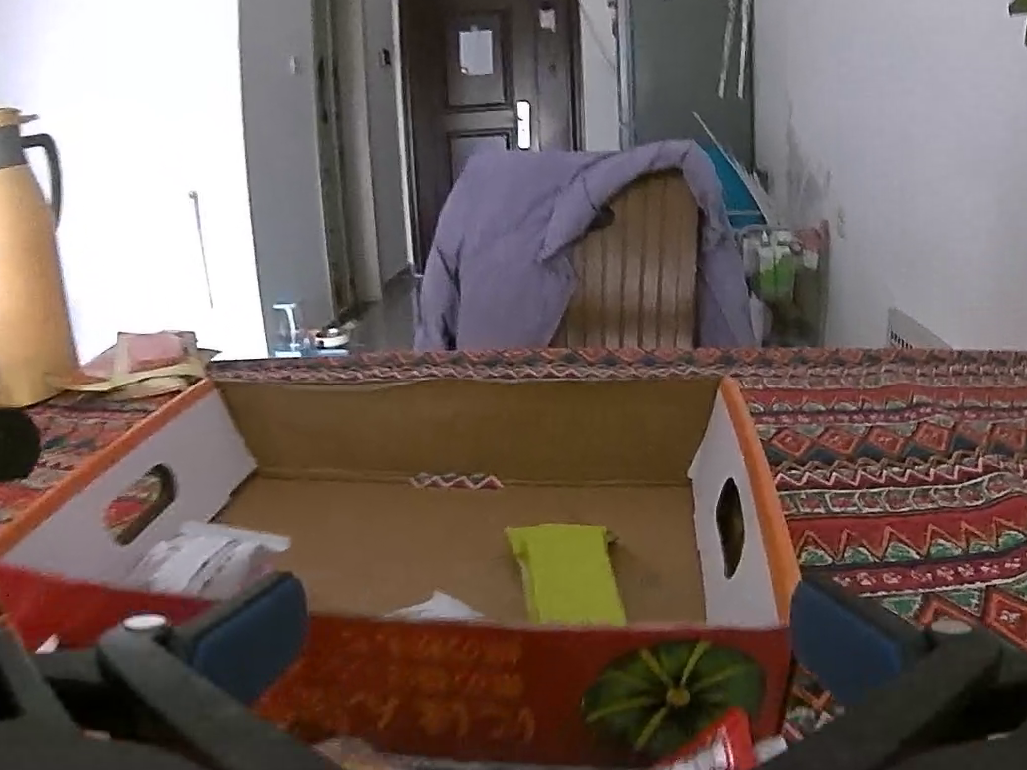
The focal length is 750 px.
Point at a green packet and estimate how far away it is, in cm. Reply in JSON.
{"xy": [564, 573], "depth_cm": 32.4}
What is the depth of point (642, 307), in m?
1.22
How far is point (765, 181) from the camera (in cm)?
272.5
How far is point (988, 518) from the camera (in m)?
0.38
